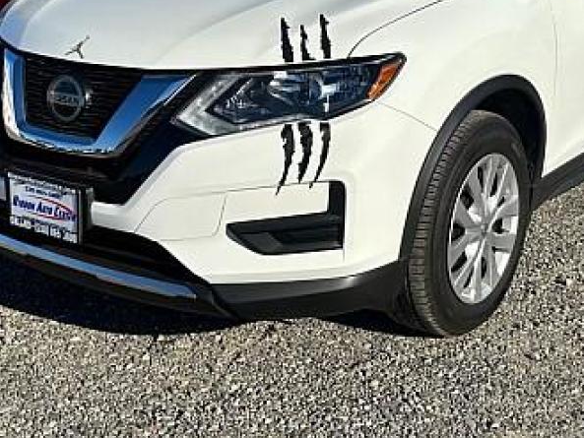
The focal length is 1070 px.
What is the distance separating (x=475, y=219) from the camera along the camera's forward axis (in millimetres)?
3638

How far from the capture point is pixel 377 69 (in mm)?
3202

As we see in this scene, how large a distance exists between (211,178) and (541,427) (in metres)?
1.24

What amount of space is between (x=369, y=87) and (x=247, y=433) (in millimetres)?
1098

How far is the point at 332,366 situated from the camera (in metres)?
3.61

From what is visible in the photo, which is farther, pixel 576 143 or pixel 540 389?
pixel 576 143

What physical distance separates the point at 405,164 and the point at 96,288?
106cm

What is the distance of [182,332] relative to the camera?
385 cm

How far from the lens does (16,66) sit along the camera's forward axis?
3601 mm

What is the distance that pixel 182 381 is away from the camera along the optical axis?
3.51 metres

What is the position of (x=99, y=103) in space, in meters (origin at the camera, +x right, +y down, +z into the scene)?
(-0.60, -0.36, 3.32)

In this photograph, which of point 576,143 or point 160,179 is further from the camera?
point 576,143

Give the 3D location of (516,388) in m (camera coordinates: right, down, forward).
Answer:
(0.72, 0.54, 3.46)

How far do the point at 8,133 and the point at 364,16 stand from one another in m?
1.25

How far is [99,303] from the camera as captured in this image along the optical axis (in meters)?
4.09

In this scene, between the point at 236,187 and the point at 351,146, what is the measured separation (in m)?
0.36

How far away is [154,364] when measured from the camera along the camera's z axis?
11.9 ft

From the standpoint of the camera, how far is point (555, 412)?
3313mm

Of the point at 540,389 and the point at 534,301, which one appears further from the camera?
the point at 534,301

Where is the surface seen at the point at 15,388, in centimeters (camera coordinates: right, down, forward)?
(-89, 54, 345)

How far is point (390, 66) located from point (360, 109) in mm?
182
